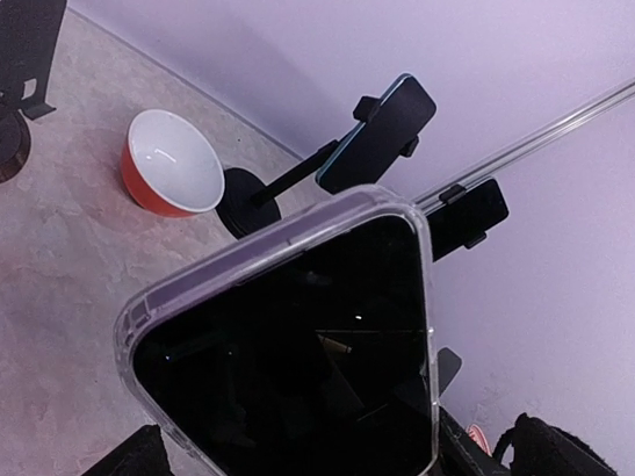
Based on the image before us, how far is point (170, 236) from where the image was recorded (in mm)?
395

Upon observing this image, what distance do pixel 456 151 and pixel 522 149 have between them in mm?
174

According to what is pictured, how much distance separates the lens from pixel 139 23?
1.551 feet

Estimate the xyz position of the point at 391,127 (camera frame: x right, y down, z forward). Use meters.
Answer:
(0.075, -0.113, 0.404)

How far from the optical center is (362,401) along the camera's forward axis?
0.116 metres

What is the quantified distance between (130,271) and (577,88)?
0.894m

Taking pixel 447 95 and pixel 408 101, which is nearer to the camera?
pixel 408 101

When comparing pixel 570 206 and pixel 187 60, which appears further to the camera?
pixel 570 206

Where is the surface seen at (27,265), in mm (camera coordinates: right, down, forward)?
(-218, 19, 254)

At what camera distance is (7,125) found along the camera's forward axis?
0.877 feet

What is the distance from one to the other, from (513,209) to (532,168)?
4.32 inches

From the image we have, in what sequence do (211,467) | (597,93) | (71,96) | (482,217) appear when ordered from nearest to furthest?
(211,467)
(71,96)
(482,217)
(597,93)

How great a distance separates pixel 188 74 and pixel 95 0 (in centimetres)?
18.5

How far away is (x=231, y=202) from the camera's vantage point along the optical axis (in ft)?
1.578

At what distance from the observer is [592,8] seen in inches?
21.43

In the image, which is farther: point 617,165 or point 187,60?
point 617,165

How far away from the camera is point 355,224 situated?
0.272 feet

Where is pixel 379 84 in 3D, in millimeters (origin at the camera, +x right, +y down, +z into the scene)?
(102, -260, 656)

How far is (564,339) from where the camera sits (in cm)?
70.0

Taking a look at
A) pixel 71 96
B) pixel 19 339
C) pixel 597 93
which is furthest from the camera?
pixel 597 93

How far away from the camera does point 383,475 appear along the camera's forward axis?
146mm

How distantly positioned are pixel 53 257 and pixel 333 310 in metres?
0.281

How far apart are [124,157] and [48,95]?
0.118 m
